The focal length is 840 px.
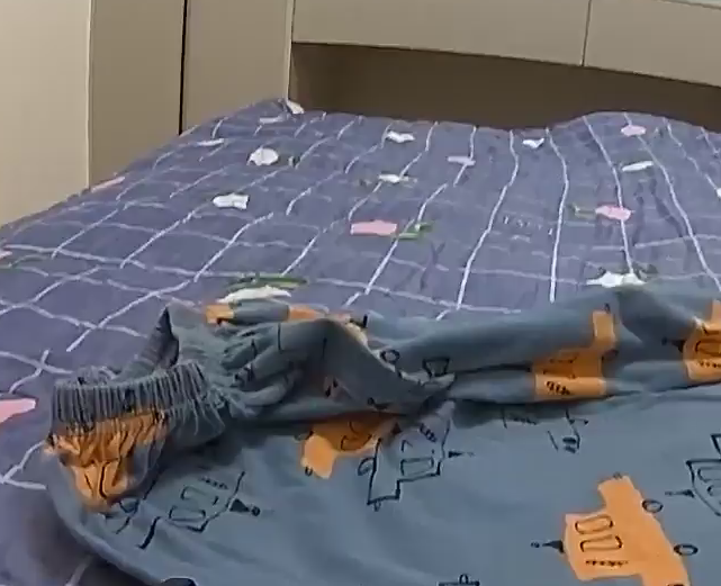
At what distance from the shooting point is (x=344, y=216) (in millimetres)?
816

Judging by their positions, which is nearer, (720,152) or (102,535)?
(102,535)

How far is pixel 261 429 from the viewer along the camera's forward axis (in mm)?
403

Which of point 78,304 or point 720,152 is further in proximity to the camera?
point 720,152

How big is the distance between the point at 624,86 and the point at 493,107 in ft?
1.086

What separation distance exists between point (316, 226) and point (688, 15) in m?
1.417

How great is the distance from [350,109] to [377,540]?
1.912 m

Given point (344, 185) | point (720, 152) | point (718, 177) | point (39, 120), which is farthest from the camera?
point (39, 120)

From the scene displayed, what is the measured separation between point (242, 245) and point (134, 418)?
38.0cm

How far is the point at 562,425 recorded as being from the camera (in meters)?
0.421

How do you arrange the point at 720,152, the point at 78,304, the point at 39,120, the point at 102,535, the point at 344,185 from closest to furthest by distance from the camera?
1. the point at 102,535
2. the point at 78,304
3. the point at 344,185
4. the point at 720,152
5. the point at 39,120

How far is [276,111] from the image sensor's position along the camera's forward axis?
151.6cm

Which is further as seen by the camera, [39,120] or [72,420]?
[39,120]

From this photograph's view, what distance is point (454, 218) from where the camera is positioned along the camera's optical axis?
0.828 meters

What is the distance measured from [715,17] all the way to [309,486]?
180.3 centimetres

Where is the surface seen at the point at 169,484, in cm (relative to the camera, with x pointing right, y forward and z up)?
(-8.5, 35.6, -8.1)

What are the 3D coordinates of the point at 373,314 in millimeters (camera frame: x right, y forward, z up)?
(9, 567, -14)

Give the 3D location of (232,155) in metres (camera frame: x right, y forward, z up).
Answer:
(-0.174, 1.116, 0.184)

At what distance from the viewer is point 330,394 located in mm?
404

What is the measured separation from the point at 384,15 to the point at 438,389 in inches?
66.27

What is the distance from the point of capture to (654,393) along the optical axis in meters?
0.445

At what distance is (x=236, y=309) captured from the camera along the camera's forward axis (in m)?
0.551

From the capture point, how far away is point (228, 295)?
1.939 feet
